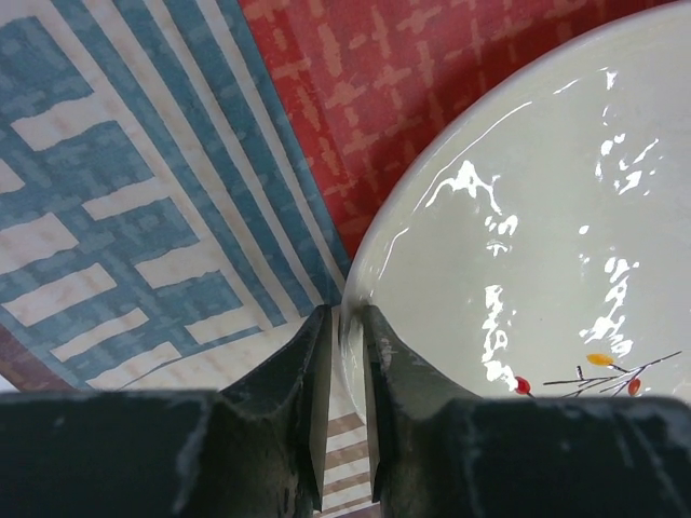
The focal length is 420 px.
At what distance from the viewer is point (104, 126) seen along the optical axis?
0.108 metres

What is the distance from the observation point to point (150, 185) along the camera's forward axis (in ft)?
0.392

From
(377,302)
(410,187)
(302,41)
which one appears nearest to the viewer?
(302,41)

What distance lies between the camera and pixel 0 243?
4.68 inches

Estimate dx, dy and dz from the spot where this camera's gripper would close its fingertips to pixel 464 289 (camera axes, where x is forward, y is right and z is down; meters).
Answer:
(0.001, 0.043, -0.008)

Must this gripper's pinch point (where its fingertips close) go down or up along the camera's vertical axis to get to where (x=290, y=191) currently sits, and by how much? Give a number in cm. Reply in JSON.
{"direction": "up", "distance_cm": 3.9}

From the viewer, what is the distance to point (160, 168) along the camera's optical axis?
0.117m

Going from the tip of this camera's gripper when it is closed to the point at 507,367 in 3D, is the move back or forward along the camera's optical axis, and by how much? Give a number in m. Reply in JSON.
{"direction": "forward", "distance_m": 0.023}

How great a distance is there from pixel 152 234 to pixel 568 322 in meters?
0.153

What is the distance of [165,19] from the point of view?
0.096m

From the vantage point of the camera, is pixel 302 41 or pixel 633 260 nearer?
pixel 302 41

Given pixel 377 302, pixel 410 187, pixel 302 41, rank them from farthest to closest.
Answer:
pixel 377 302
pixel 410 187
pixel 302 41

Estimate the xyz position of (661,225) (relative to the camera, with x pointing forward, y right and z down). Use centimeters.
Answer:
(14.4, 10.7, -1.1)

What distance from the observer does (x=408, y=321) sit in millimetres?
153

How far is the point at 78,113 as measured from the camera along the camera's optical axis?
0.105 meters

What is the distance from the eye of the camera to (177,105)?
4.26 inches

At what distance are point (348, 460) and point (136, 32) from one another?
194mm

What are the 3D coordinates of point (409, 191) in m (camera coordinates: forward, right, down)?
(0.126, 0.017, -0.020)

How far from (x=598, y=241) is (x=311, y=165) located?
103 millimetres

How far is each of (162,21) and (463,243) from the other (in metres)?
0.105

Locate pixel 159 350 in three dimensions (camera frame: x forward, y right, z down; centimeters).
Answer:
(15.2, -7.0, 3.3)

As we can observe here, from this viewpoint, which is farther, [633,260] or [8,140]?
[633,260]

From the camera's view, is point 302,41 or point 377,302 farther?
point 377,302

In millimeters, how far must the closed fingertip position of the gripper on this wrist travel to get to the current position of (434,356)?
42

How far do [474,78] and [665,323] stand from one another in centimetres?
13.0

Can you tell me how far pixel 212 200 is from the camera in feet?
0.411

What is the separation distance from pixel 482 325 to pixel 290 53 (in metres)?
0.114
